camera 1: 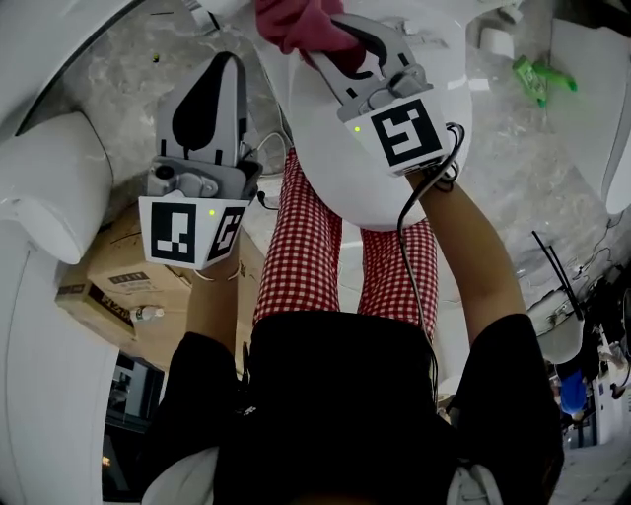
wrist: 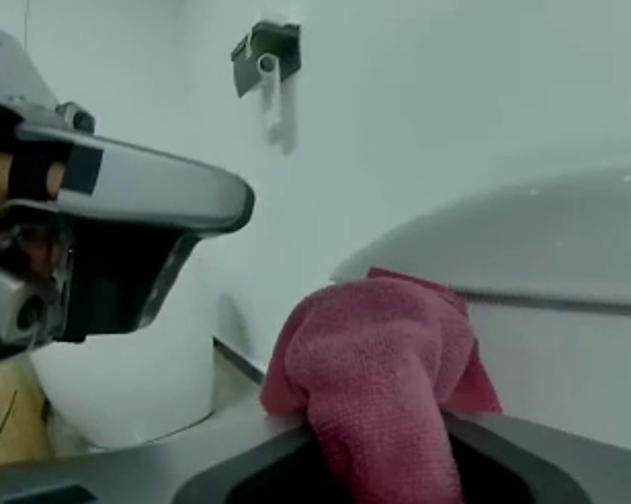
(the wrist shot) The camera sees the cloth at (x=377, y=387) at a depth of 0.08 m.
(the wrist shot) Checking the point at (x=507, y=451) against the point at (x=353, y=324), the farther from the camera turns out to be the point at (x=353, y=324).
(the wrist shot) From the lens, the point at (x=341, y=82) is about 0.57 m away.
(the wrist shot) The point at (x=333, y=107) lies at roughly 0.60 m from the camera.
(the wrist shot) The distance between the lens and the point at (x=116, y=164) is 0.11 m.
